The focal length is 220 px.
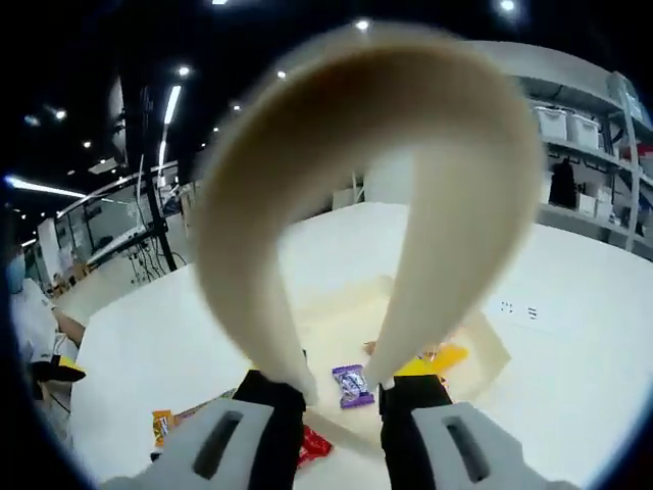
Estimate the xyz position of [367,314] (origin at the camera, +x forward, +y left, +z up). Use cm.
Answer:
(25.7, -3.6, -7.5)

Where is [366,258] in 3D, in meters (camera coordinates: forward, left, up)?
(0.438, -0.058, -0.009)

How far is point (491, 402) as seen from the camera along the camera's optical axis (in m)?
0.12

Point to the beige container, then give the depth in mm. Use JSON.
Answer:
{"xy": [488, 352], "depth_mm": 156}

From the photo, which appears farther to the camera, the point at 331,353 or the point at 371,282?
the point at 371,282

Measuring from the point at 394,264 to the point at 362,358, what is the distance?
0.23 metres

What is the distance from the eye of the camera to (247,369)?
198mm

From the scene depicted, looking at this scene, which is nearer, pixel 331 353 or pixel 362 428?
pixel 362 428

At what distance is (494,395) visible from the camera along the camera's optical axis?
0.416 feet

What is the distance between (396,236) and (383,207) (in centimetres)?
37.9

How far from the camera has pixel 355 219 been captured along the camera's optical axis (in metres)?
0.74

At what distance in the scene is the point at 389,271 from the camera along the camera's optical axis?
1.241ft

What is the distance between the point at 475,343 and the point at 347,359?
0.442ft

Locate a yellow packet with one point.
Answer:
(437, 358)

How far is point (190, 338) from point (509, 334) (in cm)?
42.7

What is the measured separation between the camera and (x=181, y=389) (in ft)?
0.52

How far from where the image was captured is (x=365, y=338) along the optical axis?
8.77 inches

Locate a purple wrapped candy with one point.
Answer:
(353, 386)

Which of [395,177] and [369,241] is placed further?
[395,177]

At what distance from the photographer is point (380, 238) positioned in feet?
1.77
